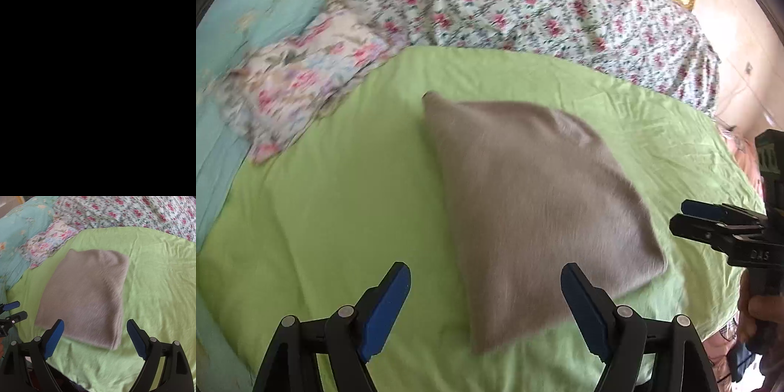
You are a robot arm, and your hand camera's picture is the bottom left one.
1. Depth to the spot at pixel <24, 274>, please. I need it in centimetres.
I'd say 44.8 cm.
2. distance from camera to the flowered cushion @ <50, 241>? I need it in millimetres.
That's 470 mm.
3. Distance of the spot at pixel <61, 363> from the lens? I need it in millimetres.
I'd estimate 170 mm.
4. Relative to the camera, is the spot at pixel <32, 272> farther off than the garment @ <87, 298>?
yes
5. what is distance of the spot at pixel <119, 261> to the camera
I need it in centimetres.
Maybe 24.2 cm.
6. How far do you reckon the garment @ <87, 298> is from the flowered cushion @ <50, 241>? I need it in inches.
It's about 20.5 in.
